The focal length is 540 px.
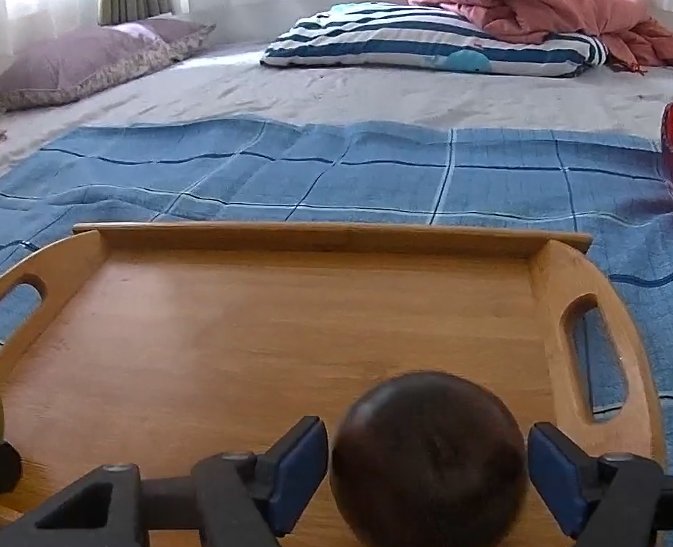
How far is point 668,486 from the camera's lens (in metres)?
0.076

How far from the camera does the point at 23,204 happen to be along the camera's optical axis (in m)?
0.515

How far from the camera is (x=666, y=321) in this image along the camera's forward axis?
0.867ft

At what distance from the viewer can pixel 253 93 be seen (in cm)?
90.5

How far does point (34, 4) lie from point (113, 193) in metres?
1.223

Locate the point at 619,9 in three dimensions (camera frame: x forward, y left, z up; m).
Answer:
(1.074, -0.646, 0.647)

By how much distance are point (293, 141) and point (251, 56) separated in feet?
3.084

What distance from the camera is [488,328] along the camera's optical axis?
0.913 feet

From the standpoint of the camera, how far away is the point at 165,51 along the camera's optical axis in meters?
1.430

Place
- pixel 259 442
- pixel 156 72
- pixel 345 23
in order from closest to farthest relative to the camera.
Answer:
1. pixel 259 442
2. pixel 345 23
3. pixel 156 72

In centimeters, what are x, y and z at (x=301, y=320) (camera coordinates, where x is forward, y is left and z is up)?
(29.8, 1.9, -2.5)

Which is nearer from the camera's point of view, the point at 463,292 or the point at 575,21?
the point at 463,292

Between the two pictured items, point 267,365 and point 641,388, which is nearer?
point 641,388

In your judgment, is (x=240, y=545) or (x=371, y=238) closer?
(x=240, y=545)

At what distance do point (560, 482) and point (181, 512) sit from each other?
0.234 ft

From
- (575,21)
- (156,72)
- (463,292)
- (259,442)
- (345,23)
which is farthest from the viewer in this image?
(156,72)

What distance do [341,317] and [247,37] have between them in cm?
158.4

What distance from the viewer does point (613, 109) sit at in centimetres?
72.0

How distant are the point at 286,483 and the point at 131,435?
0.164 meters

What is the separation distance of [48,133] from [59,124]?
63 millimetres

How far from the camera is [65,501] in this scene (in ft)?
0.248

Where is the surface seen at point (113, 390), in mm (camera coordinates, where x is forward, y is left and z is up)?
(261, 116, -58)

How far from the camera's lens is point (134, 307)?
32.4 cm
